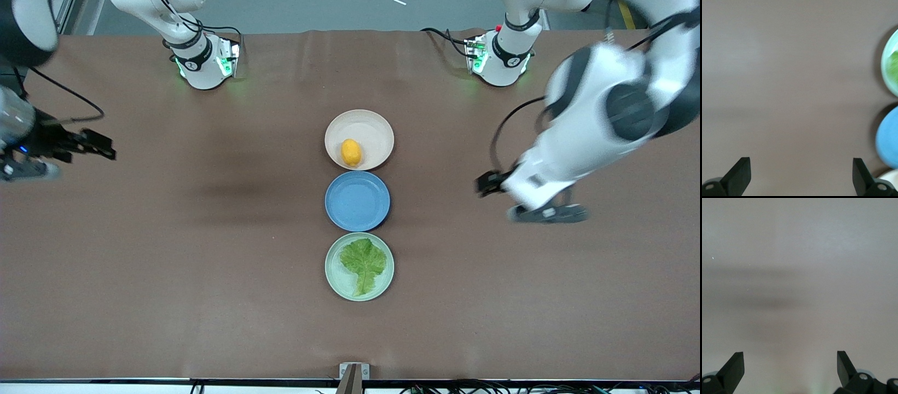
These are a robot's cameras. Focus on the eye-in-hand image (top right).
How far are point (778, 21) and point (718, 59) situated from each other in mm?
180

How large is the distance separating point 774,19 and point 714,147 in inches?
15.20

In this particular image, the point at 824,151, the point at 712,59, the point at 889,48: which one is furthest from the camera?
the point at 824,151

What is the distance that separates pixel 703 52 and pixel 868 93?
437 millimetres

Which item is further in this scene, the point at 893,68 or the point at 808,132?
the point at 808,132

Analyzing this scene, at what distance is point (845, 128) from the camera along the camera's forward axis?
472 mm

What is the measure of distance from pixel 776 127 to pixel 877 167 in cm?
32.0

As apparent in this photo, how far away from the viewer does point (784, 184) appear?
51.8 centimetres

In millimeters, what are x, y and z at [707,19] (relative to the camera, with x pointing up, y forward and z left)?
(188, 435, 222)

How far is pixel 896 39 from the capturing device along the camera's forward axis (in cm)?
40.9

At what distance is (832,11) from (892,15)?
14.8cm

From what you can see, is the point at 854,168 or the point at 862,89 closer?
the point at 854,168

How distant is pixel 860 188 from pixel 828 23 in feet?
1.278

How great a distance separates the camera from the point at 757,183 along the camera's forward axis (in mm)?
522

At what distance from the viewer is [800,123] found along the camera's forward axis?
476 mm

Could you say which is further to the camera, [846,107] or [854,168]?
[846,107]

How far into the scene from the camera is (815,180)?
511mm

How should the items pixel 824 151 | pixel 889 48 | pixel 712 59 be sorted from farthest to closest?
pixel 824 151, pixel 712 59, pixel 889 48

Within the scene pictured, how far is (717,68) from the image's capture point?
45.9cm

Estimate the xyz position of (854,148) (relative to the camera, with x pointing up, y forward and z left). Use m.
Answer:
(-0.145, 0.483, -0.155)

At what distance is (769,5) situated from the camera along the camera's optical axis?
0.420 metres

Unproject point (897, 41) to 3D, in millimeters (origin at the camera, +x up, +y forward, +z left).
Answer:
(140, 410, -241)

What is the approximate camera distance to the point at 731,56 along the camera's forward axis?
0.450m
